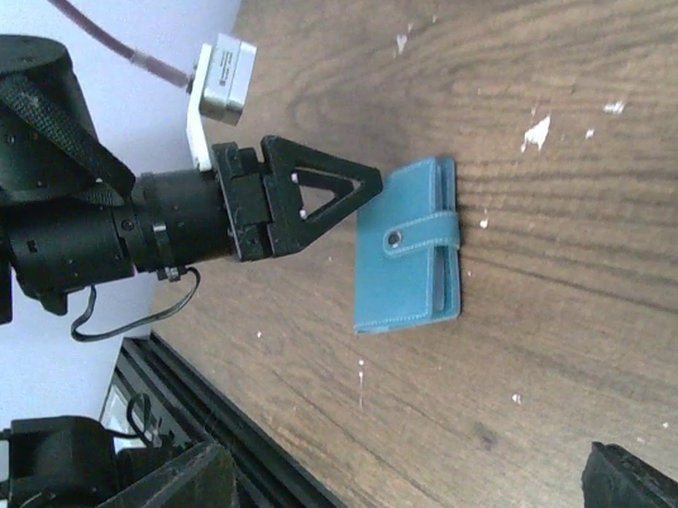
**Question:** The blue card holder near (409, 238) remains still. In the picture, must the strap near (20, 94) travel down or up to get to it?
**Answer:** Down

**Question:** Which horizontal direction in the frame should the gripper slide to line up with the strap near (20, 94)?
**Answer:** Left

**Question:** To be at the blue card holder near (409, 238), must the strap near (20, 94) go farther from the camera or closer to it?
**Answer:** Farther

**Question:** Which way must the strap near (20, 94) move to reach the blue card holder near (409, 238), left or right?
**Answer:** Right

